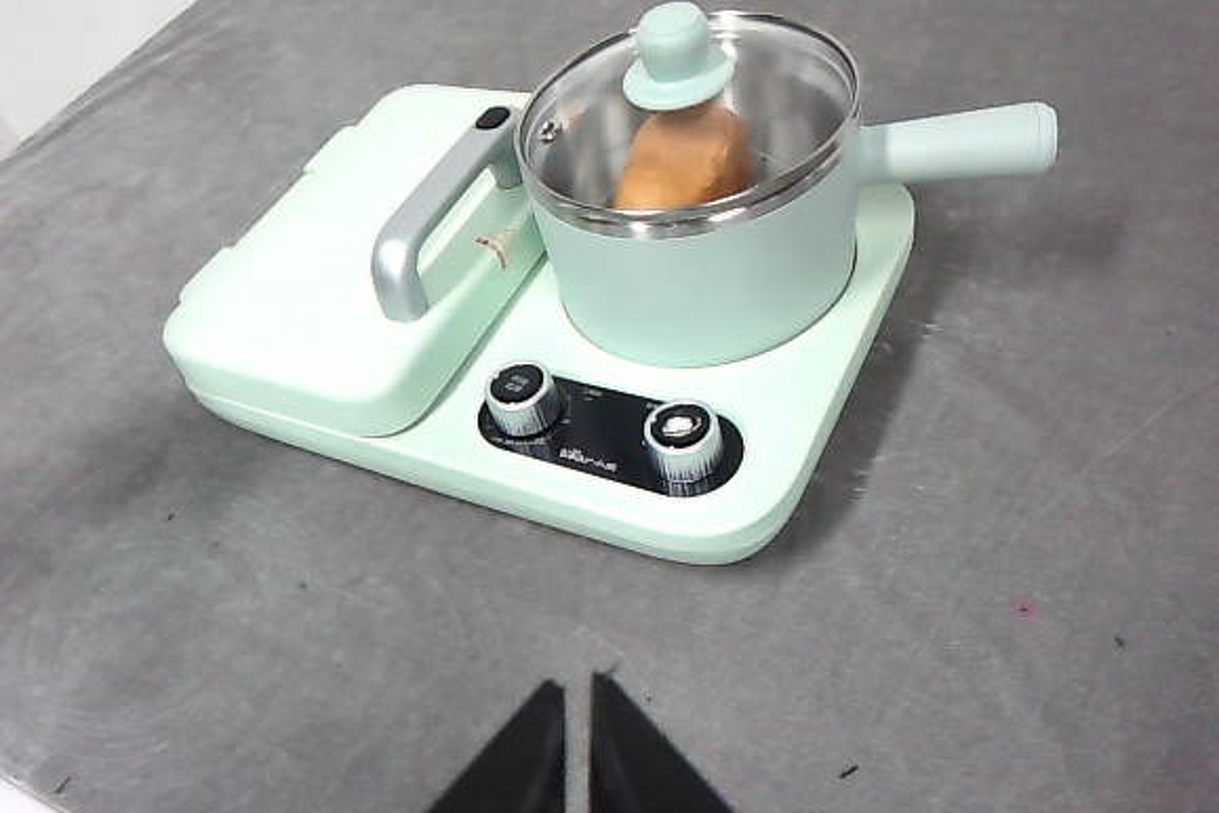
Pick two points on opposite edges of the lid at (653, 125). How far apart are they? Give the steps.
True size ≈ 15.6 cm
Edges: (520, 164), (854, 69)
Apparent size = sqrt((854 - 520)^2 + (164 - 69)^2) = 347 px
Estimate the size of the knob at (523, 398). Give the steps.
True size ≈ 3.6 cm
Edges: (507, 366), (540, 432)
Apparent size = sqrt((540 - 507)^2 + (432 - 366)^2) = 74 px
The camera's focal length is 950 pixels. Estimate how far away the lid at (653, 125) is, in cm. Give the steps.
Distance = focal length * true size / apparent size = 950 * 15.6 / 347 = 42.7 cm
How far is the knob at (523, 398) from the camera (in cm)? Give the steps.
Distance = focal length * true size / apparent size = 950 * 3.6 / 74 = 46.2 cm
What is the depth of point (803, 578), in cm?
43.8
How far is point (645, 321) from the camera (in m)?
0.443
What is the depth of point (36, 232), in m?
0.791
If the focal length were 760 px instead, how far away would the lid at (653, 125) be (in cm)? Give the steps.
Distance = focal length * true size / apparent size = 760 * 15.6 / 347 = 34.2 cm
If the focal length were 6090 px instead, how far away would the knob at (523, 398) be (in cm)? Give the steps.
Distance = focal length * true size / apparent size = 6090 * 3.6 / 74 = 296.3 cm
